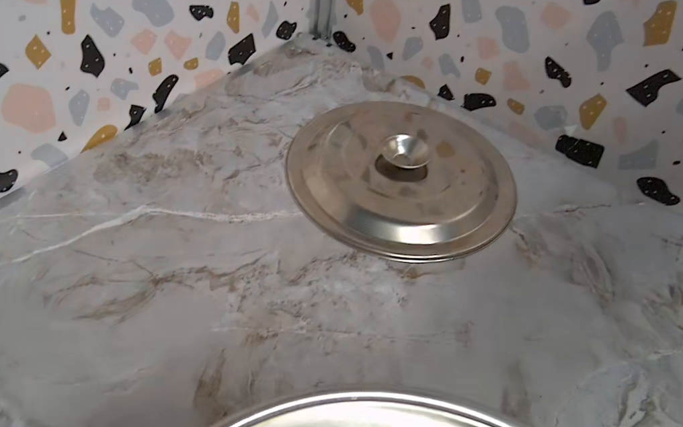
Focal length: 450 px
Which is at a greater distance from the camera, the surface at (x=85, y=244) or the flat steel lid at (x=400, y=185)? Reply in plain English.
The more distant is the flat steel lid at (x=400, y=185).
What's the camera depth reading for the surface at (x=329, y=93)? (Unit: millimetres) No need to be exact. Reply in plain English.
666 millimeters or so.
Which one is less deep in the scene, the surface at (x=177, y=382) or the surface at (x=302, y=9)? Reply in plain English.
Closer: the surface at (x=177, y=382)
